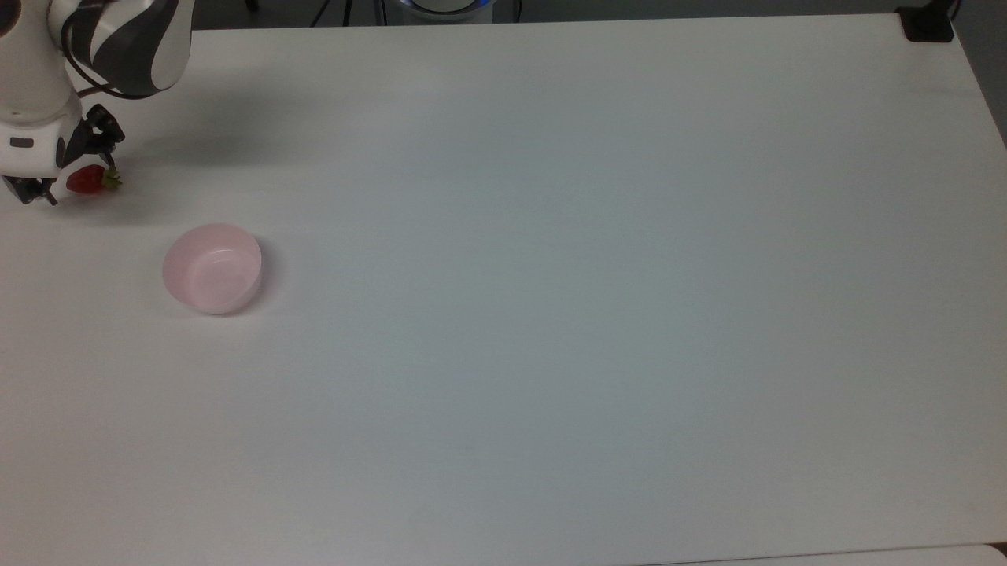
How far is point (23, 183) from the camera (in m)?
0.835
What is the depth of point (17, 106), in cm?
70.5
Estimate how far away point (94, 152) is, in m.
0.895
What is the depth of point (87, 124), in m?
0.866
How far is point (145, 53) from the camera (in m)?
0.699
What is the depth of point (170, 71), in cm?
72.9
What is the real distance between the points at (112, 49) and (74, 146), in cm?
18.4
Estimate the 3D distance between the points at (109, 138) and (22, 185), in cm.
12.2
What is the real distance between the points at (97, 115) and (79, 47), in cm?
19.2
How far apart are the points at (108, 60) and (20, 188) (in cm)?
25.5
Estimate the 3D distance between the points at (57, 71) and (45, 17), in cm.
5.1
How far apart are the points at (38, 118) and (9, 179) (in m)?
0.142
